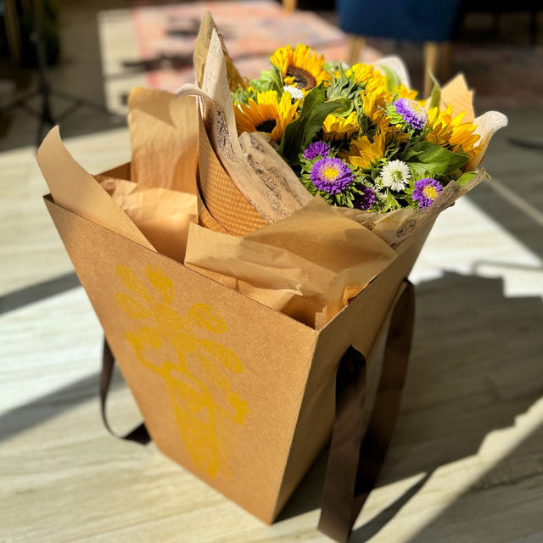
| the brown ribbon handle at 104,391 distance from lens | 39.4 inches |
